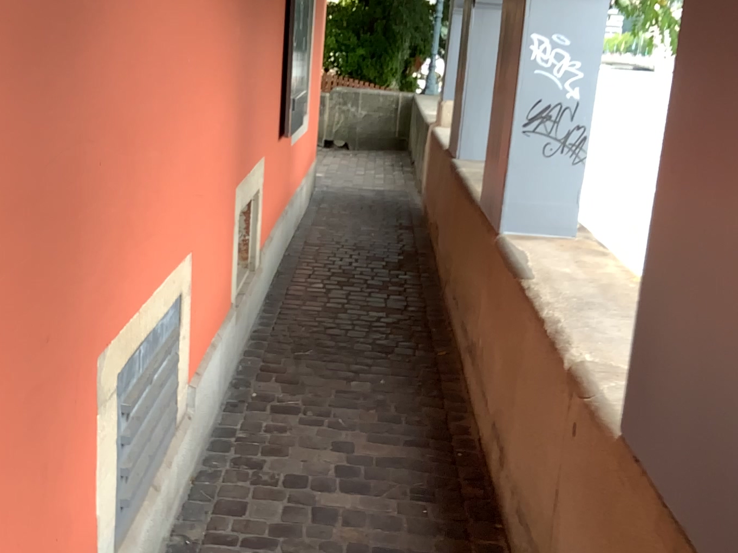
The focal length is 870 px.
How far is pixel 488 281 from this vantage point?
3245 mm

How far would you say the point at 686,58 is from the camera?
4.70 feet

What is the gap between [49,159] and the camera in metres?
1.33

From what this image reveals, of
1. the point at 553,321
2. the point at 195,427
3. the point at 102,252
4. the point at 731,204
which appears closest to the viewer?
the point at 731,204

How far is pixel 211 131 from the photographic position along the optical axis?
2.82 m

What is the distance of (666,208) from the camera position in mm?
1464

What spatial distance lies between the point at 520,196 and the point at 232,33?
4.00 feet

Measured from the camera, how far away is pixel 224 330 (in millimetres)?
3760

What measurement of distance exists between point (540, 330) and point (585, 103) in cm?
122

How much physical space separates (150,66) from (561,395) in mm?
1192

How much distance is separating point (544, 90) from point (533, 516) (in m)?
1.63

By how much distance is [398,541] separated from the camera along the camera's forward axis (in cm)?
254

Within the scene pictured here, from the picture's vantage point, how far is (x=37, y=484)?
54.7 inches

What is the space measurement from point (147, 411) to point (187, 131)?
78 centimetres

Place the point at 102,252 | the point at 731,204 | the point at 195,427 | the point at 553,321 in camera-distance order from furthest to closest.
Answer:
the point at 195,427 → the point at 553,321 → the point at 102,252 → the point at 731,204

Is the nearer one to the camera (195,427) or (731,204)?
(731,204)

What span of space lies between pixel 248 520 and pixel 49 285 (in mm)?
1384

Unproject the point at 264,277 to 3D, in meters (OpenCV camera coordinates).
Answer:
(-0.60, 0.00, 4.92)

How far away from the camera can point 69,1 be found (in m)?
1.34

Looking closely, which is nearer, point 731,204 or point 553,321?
point 731,204

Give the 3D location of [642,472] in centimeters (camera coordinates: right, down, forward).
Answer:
(45, 32, 146)

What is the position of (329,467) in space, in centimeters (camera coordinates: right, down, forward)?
(-13, 65, 292)
